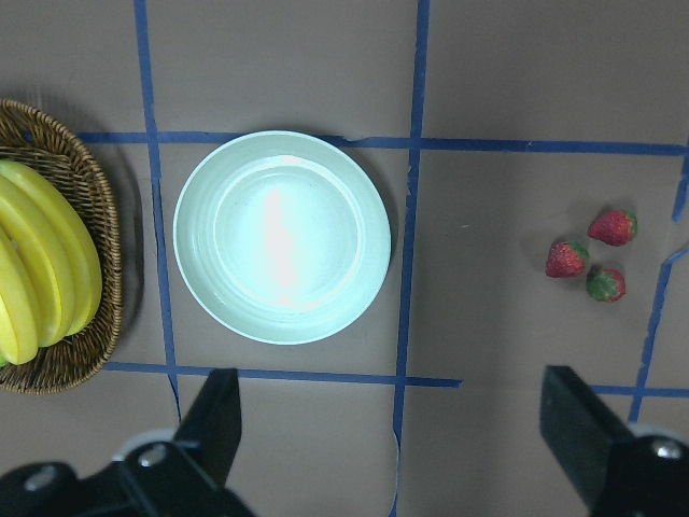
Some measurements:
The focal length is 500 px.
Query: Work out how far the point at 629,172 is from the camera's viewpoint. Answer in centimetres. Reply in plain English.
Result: The point at 629,172 sits 44.3 centimetres from the camera.
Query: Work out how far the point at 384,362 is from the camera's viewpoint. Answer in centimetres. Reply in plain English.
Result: The point at 384,362 sits 50.8 centimetres from the camera.
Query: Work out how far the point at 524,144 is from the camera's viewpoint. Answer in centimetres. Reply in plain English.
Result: The point at 524,144 sits 44.0 centimetres from the camera.
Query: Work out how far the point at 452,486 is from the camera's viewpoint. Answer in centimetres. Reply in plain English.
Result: The point at 452,486 sits 54.6 centimetres from the camera.
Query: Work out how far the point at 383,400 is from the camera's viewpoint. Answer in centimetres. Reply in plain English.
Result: The point at 383,400 sits 52.0 centimetres from the camera.
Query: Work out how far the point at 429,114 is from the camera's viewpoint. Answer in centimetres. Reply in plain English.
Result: The point at 429,114 sits 43.7 centimetres from the camera.
